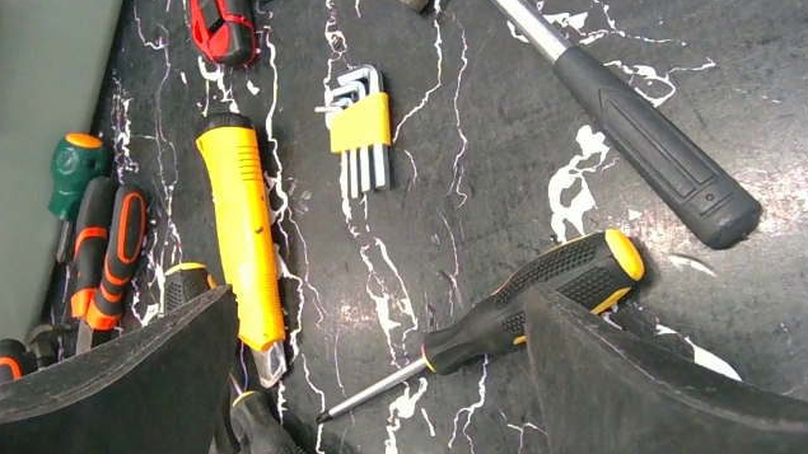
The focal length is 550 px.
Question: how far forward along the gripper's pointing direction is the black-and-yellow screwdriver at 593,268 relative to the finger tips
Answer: 1.6 cm.

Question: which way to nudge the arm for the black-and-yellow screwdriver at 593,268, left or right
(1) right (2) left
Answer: 1

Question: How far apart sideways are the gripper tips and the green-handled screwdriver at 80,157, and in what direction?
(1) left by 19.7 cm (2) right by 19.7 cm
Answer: 1

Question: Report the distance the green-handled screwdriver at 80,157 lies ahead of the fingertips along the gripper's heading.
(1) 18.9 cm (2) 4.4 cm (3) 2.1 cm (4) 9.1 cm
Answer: 1

